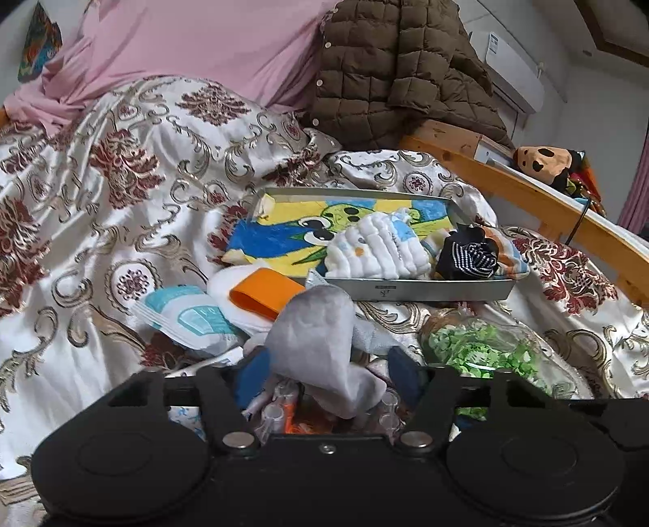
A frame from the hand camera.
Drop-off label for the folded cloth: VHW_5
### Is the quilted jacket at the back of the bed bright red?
No, the quilted jacket is brown.

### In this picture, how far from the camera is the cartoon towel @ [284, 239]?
445 mm

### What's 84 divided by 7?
12

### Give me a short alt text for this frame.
Gripper over assorted items on a patterned bed

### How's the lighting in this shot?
Bright and fairly even

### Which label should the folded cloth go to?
The folded cloth should go to VHW_5.

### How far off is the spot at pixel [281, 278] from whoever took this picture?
282 mm

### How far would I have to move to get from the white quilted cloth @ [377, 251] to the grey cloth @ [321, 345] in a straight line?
207 mm

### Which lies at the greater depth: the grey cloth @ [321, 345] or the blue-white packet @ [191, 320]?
the blue-white packet

